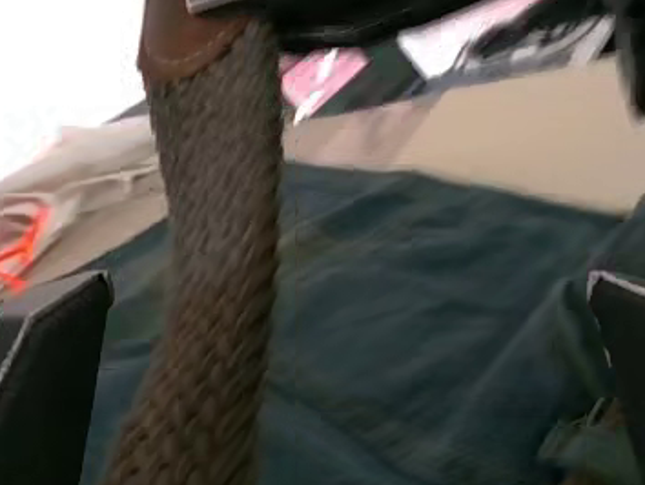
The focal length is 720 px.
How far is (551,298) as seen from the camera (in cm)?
28.4

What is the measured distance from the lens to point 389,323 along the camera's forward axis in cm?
32.2

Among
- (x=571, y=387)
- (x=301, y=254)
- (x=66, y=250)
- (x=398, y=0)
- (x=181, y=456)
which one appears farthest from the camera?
(x=66, y=250)

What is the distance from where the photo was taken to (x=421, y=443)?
0.804 feet

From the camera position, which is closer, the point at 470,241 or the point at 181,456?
the point at 181,456

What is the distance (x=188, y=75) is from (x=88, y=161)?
55.6 centimetres

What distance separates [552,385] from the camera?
22.9 cm

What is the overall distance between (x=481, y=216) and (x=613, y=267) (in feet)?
0.345

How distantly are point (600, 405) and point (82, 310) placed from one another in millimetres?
169

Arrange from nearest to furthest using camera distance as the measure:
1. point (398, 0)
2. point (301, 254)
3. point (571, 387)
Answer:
point (398, 0)
point (571, 387)
point (301, 254)

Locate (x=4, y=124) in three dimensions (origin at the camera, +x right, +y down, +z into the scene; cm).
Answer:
(-37.8, -13.9, 83.2)

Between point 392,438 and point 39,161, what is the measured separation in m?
0.513

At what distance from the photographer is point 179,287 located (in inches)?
4.57

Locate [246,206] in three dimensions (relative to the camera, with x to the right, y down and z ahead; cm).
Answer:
(-1.3, -0.6, 11.9)

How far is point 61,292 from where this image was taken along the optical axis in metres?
0.088

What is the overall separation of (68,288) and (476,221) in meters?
0.309

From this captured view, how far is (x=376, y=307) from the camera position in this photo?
0.336 metres

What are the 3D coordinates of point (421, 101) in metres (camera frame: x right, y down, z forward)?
(0.085, -0.121, 0.620)

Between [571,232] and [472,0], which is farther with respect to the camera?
[571,232]

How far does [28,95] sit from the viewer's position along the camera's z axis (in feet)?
2.838

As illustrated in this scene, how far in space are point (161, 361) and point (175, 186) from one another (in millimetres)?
37

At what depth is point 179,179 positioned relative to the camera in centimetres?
13.0

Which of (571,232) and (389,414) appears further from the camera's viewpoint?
(571,232)
